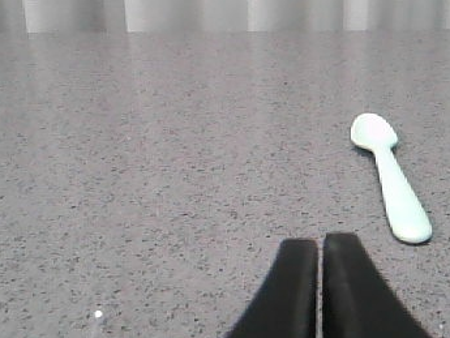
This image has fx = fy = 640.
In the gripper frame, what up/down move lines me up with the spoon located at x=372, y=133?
down by 0.109 meters
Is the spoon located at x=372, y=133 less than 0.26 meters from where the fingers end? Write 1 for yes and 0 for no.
0
